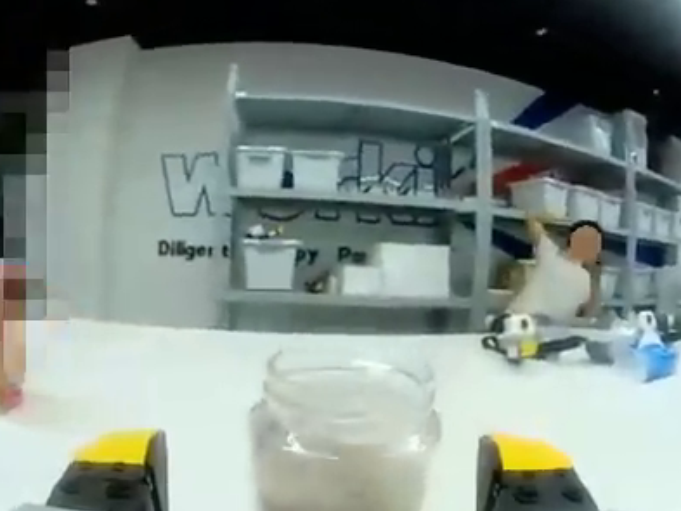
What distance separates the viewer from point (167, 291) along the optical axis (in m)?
2.384

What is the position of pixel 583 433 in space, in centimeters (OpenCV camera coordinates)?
(30.4, 21.6, 34.1)

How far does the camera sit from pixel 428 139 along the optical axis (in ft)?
8.306

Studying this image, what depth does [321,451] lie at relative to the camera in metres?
0.103

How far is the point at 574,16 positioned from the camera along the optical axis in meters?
1.729

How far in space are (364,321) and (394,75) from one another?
6.142 ft

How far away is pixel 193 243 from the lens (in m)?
2.409

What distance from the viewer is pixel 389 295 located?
6.609ft

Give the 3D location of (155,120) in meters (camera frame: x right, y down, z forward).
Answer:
(-1.352, -1.012, 2.329)

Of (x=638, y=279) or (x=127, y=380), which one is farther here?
(x=638, y=279)

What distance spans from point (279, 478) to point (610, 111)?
163.83 inches

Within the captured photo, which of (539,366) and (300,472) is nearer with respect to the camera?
(300,472)

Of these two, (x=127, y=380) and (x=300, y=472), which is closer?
(x=300, y=472)

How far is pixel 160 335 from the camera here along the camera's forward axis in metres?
0.734

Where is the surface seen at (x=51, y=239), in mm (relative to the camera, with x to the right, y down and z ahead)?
(-2047, -131, 2013)

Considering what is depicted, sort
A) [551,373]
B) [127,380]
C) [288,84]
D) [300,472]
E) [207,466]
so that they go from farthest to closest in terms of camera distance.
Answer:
[288,84] → [551,373] → [127,380] → [207,466] → [300,472]

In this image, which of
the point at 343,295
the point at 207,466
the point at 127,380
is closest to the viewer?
the point at 207,466

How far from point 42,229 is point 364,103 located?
2.371 metres

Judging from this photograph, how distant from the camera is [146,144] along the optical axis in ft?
7.630

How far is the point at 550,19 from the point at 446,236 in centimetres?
182.9

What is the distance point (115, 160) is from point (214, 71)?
98.3cm

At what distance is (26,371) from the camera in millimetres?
398

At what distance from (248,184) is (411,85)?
1581 mm
